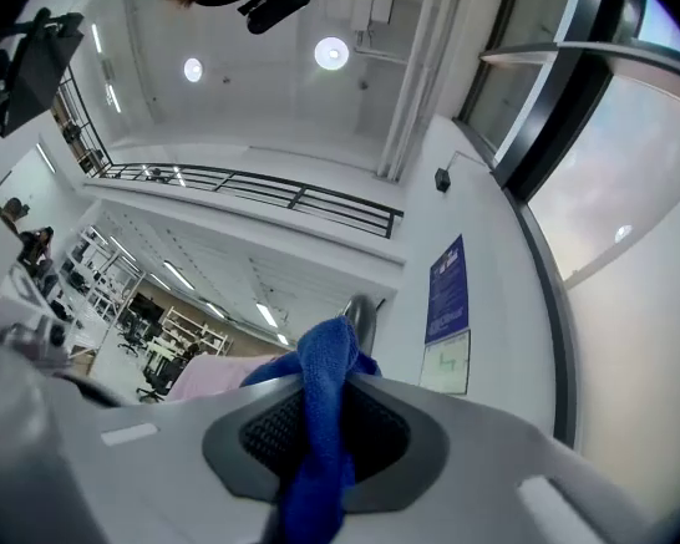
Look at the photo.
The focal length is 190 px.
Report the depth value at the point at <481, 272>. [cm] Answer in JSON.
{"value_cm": 59}
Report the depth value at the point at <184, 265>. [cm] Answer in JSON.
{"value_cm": 358}
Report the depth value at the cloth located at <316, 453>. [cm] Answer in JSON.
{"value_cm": 7}
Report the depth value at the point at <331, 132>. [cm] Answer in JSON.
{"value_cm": 293}
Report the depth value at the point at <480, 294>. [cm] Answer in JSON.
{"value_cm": 56}
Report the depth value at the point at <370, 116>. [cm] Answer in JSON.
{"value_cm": 261}
